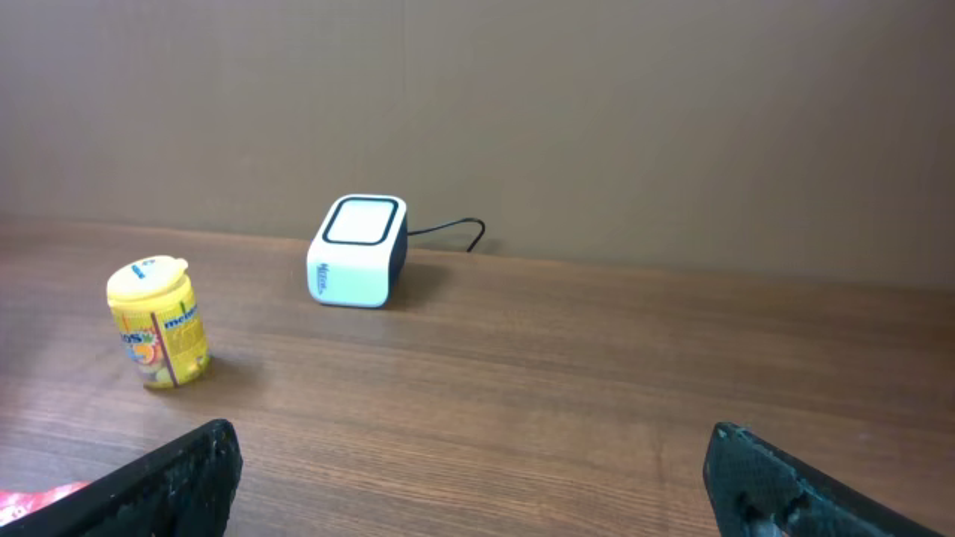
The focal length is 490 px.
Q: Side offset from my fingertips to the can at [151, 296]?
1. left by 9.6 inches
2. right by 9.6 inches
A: 1. left by 9.6 inches
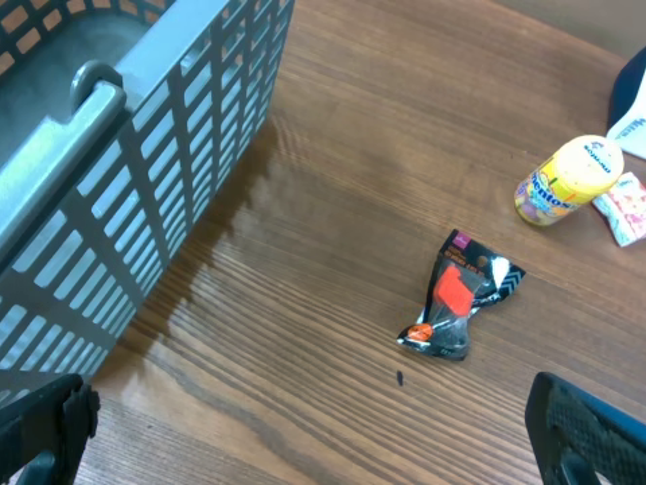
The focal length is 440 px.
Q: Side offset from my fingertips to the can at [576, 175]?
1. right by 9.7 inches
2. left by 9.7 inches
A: 1. right by 9.7 inches
